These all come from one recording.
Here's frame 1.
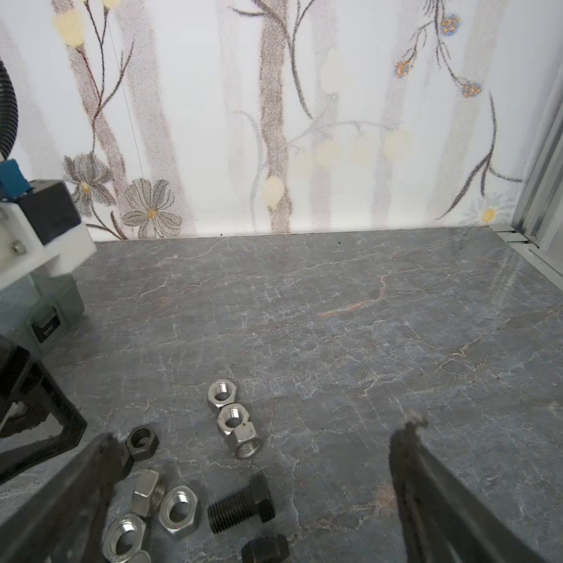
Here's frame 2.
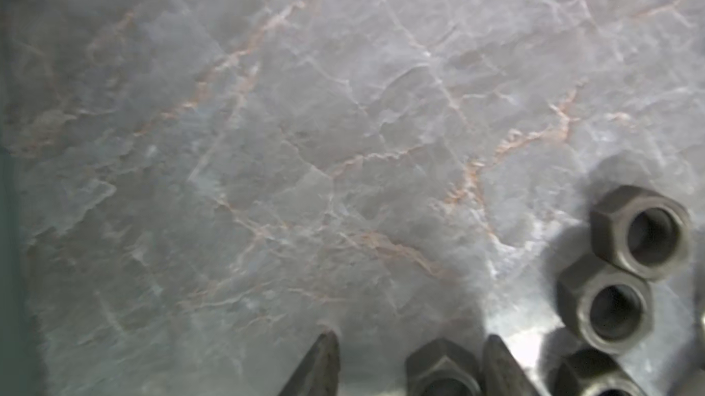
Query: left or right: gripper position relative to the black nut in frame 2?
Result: Left.
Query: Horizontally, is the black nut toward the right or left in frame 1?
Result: Left.
